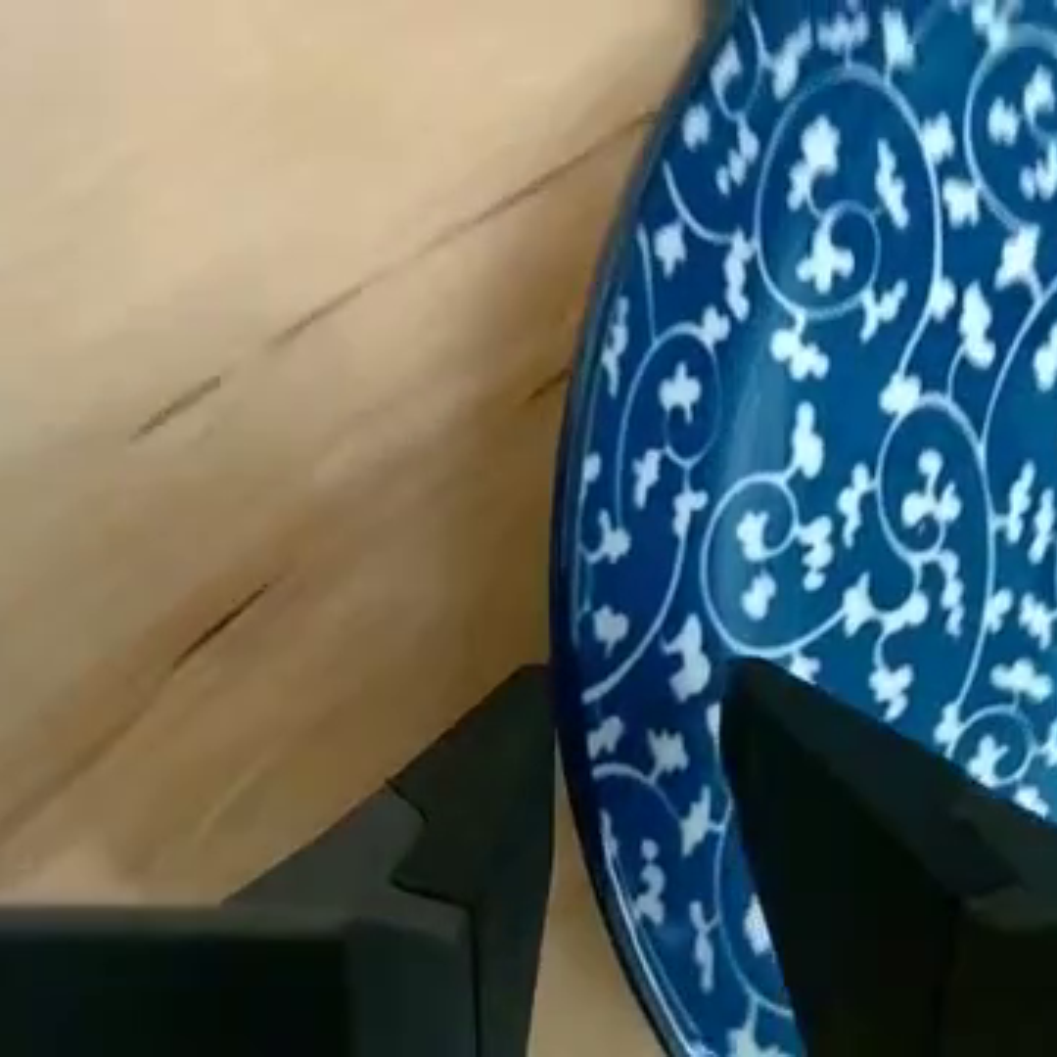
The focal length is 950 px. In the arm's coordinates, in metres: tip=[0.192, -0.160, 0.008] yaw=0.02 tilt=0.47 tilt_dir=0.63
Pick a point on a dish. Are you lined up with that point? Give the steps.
Dish: pixel (1023, 427)
Where the gripper would land: (642, 702)
Gap right in the image ~ 0.064 m
Gap up in the image ~ 0.032 m
Image right, in the arm's axes = (cos(yaw), sin(yaw)) = (cos(0.02), sin(0.02)) = (1.000, 0.020)
Image up, in the arm's axes = (-sin(yaw), cos(yaw)) = (-0.020, 1.000)
Move = gap right * image right + gap up * image up = 0.064 * (1.000, 0.020) + 0.032 * (-0.020, 1.000) = (0.063, 0.033) m
New position = tip + move = (0.192, -0.160) + (0.063, 0.033) = (0.255, -0.127) m
Length of the move = sqrt(0.063**2 + 0.033**2) = 0.071 m
Lined up (within 0.02 m)? 0.071 >= 0.02, so no
